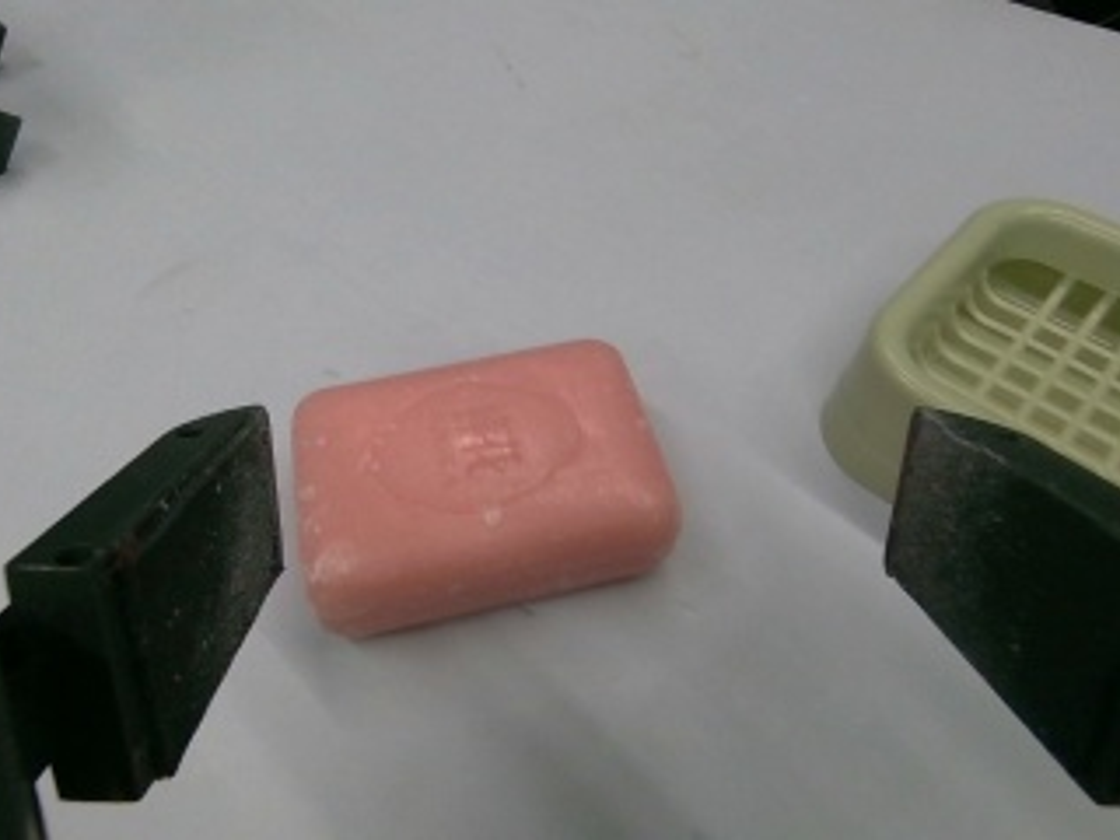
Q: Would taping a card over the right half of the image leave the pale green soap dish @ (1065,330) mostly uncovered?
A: no
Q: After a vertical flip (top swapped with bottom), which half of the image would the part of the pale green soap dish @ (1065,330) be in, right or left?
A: right
